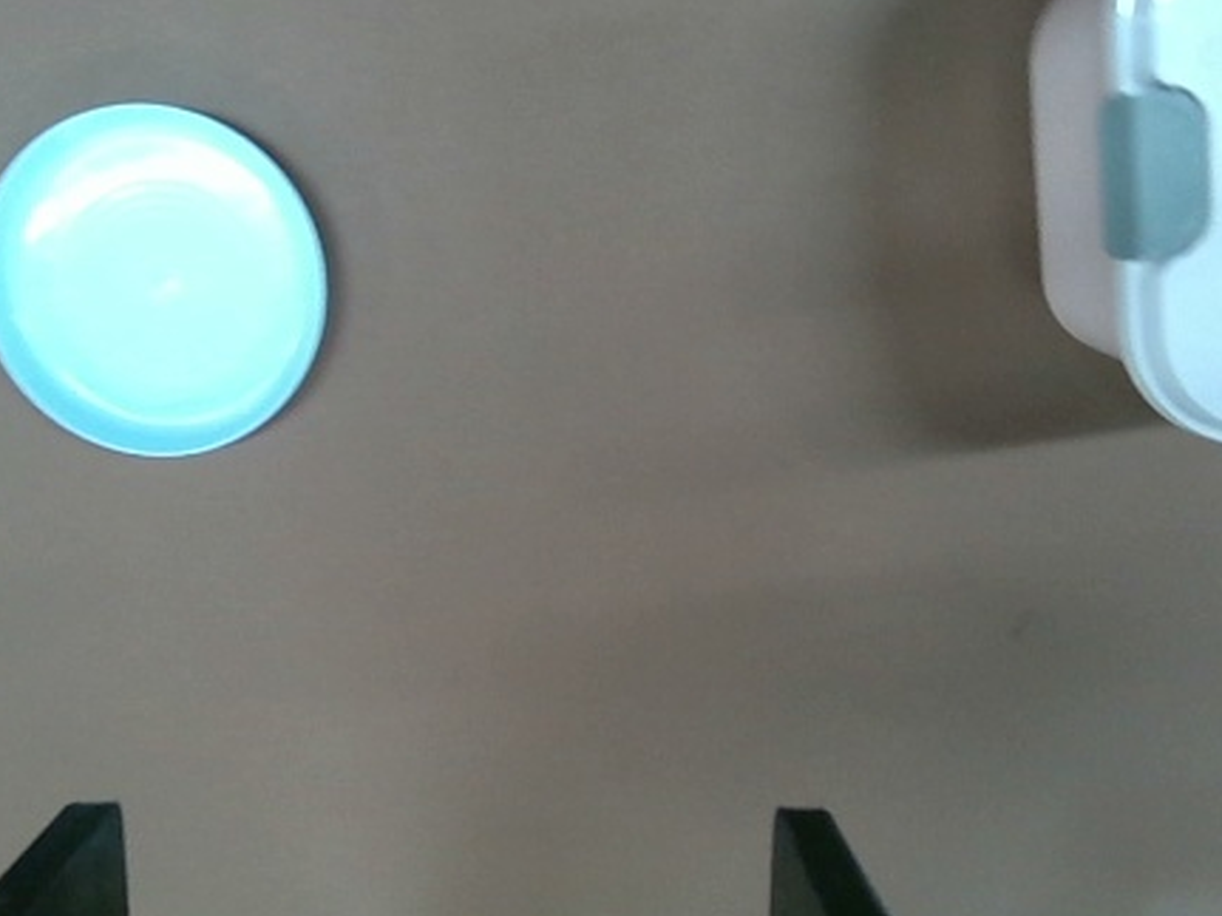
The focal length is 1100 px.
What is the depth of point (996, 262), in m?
0.586
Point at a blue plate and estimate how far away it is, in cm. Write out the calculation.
Location: (151, 256)
Edge pixels: (150, 106), (150, 455)
Span in pixels = 455 - 106 = 349 px
True span ~ 18.5 cm
Distance from the camera = focal length * true span / span in pixels = 1100 * 18.5 / 349 = 58.3 cm
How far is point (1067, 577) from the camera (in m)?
0.627
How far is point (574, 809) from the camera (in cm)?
66.8
